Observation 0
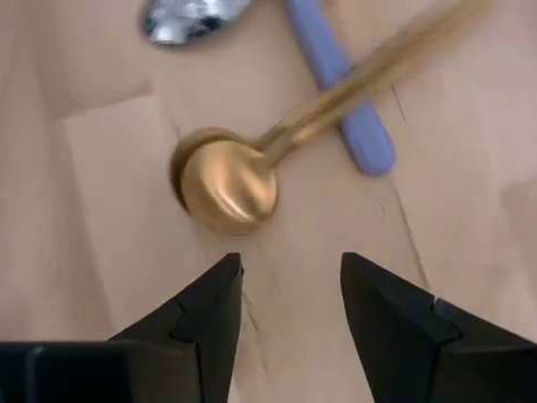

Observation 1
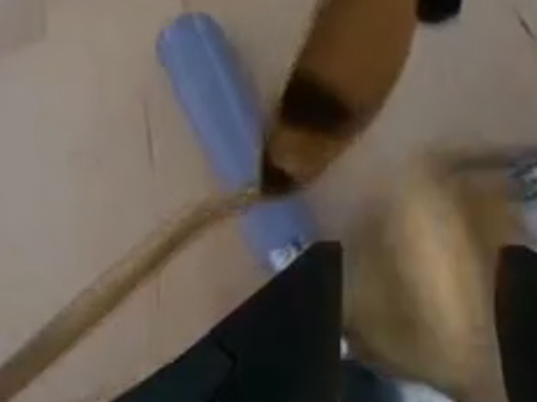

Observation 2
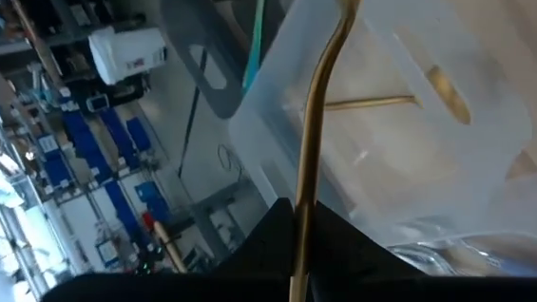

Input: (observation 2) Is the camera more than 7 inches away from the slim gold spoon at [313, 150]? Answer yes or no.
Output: No.
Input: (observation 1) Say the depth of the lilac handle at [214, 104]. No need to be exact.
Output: 7 inches.
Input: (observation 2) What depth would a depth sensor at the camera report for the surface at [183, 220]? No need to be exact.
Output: 101 inches.
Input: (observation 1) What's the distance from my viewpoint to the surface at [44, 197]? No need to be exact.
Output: 8 inches.
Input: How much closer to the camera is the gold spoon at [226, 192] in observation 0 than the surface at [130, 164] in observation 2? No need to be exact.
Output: 187 inches.
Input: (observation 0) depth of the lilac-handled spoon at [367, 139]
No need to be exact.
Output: 6 inches.
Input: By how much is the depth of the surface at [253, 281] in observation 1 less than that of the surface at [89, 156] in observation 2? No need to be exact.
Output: 178 inches.
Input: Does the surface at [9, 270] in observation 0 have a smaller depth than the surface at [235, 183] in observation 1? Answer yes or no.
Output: Yes.
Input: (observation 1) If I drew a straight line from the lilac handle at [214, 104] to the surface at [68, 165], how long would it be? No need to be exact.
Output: 2 inches.
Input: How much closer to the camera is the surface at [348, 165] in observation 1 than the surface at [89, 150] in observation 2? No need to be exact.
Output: 178 inches.
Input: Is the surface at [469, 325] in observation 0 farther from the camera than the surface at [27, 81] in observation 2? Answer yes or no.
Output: No.
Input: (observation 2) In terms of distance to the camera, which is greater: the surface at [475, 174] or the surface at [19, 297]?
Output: The surface at [19, 297].
